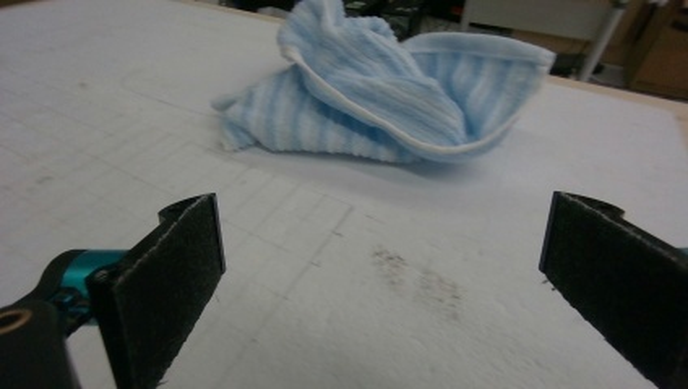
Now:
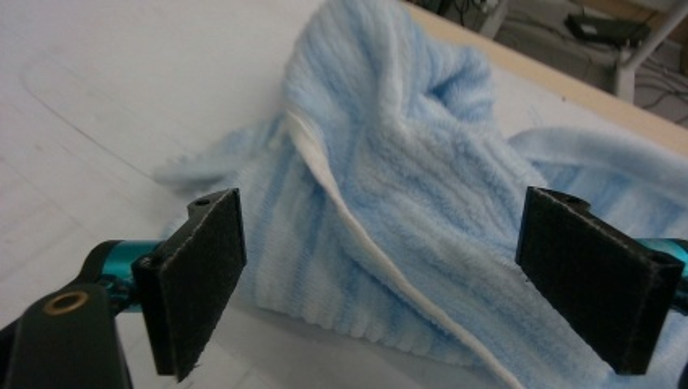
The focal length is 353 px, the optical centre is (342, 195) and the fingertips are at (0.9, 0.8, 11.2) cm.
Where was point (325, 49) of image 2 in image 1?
[296, 17]
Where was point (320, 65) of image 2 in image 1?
[294, 24]
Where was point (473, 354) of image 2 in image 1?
[390, 137]
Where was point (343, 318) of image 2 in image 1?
[321, 136]
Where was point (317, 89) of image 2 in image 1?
[294, 35]
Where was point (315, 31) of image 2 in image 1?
[291, 13]
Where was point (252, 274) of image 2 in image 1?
[271, 121]
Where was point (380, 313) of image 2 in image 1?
[341, 132]
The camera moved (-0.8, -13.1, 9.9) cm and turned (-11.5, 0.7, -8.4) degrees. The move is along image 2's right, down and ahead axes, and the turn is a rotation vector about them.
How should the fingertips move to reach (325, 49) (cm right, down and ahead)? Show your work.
Same point in image 1: (296, 17)
Lens distortion: small
Without the rotation = (296, 17) rotated by (11.5, -0.7, 8.4) degrees = (321, -90)
Shift in y = -90 - 49 = -139 px
Pixels from centre = -90 - 195 = -285 px
Depth = (focal length × move down - pixels from centre × move ahead) / shift = (353 × (-13.1) - (-285) × 9.9) / (-139) = (-4624.3 - (-2821.5)) / (-139) = -1802.8 / (-139) = 13.0 cm
Right of the camera = (x - centre x) × depth / focal length = (325 - 342) × 13.0 / 353 = -0.6 cm
Down from the camera = (y - centre y) × depth / focal length = (49 - 195) × 13.0 / 353 = -5.4 cm
Offset = (right, down, depth) - fingertips = (-0.6, -5.4, 13.0) - (0.9, 0.8, 11.2) = (-1.5, -6.2, 1.8) cm
Between the fingers? no
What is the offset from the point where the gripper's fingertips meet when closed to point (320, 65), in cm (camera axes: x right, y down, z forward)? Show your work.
Same point in image 1: (294, 24)
Lens distortion: small
Without the rotation = (294, 24) rotated by (11.5, -0.7, 8.4) degrees = (318, -81)
Shift in y = -81 - 65 = -146 px
Pixels from centre = -81 - 195 = -276 px
Depth = (focal length × move down - pixels from centre × move ahead) / shift = (353 × (-13.1) - (-276) × 9.9) / (-146) = (-4624.3 - (-2732.4)) / (-146) = -1891.9 / (-146) = 13.0 cm
Right of the camera = (x - centre x) × depth / focal length = (320 - 342) × 13.0 / 353 = -0.8 cm
Down from the camera = (y - centre y) × depth / focal length = (65 - 195) × 13.0 / 353 = -4.8 cm
Offset = (right, down, depth) - fingertips = (-0.8, -4.8, 13.0) - (0.9, 0.8, 11.2) = (-1.7, -5.6, 1.8) cm
Between the fingers? no
